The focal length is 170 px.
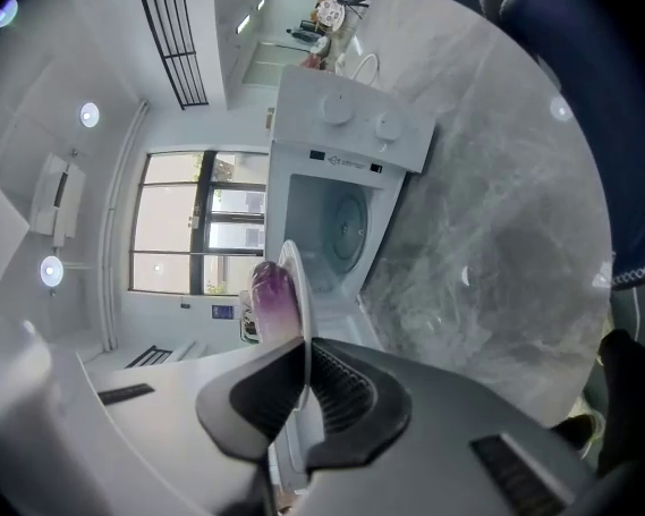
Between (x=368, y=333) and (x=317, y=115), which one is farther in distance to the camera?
(x=368, y=333)

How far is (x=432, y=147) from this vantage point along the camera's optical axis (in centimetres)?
24.2

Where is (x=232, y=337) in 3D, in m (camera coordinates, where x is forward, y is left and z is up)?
(3.220, 1.916, -1.723)

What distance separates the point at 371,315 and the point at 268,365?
384mm

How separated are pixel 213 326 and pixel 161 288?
1490 millimetres

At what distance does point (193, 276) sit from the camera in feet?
10.34

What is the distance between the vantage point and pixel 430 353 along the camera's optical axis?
248 millimetres

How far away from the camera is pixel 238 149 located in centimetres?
337.6

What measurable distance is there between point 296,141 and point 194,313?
408.8cm

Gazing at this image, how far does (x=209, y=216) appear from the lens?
3344 mm

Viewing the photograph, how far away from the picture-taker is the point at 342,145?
20.8 cm

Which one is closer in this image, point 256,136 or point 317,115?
point 317,115

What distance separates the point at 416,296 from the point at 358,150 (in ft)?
0.86

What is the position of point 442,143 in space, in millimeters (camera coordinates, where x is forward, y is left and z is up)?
(221, -201, 188)

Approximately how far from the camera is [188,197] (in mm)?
3196

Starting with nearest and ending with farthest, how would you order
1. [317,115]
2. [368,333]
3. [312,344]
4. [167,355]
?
[312,344], [317,115], [368,333], [167,355]

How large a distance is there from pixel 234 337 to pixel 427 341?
12.963 ft

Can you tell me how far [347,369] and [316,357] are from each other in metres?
0.03

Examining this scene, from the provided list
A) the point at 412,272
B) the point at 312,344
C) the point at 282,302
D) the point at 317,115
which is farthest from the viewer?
the point at 412,272

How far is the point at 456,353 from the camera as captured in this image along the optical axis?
20.4 centimetres

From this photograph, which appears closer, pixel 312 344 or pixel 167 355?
pixel 312 344

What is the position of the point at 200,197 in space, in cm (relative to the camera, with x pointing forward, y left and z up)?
(325.5, 277.8, 138.4)

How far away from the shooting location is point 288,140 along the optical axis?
189mm
